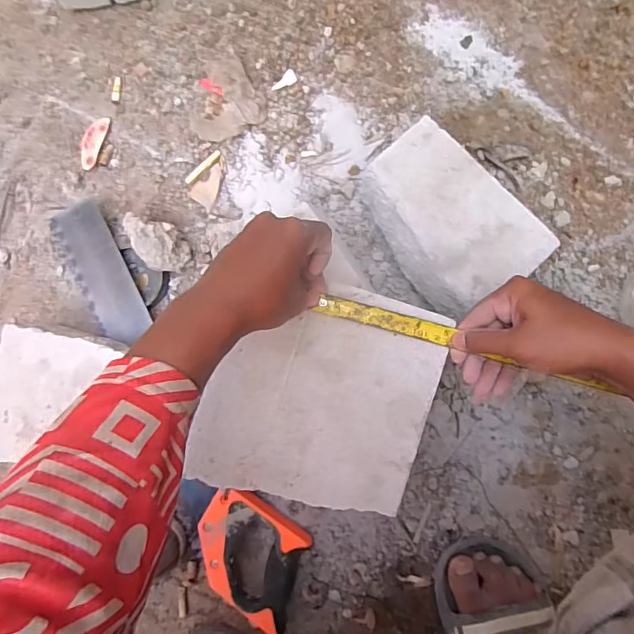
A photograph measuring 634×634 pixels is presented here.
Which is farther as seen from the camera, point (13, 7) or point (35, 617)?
point (13, 7)

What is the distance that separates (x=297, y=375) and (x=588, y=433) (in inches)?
13.67

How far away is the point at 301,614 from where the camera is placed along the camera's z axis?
1.882ft

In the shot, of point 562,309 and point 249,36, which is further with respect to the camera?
point 249,36

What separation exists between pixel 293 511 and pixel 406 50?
0.593 m

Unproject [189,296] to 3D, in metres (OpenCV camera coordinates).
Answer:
(-0.085, -0.015, 0.328)

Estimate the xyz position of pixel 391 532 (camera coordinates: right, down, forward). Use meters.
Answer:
(0.087, 0.248, 0.564)

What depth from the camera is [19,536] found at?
8.80 inches

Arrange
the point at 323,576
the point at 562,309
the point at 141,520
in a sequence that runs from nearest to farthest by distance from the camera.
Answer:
the point at 141,520, the point at 562,309, the point at 323,576

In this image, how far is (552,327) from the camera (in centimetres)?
35.5

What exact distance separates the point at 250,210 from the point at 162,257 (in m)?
0.125

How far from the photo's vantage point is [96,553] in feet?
0.787

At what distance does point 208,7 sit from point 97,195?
294mm

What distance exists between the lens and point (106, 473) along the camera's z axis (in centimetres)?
25.3

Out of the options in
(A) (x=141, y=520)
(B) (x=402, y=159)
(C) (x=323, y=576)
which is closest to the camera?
(A) (x=141, y=520)

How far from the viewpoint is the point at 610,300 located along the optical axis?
0.538 meters

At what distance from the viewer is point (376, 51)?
60.7cm

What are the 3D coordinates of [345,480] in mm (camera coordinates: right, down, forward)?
(26, 142, 425)

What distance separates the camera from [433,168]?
50.3 cm

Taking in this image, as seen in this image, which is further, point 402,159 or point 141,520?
point 402,159

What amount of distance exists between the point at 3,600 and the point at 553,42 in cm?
73.2

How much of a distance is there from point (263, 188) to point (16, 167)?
1.156 ft

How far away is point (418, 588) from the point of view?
22.07 inches
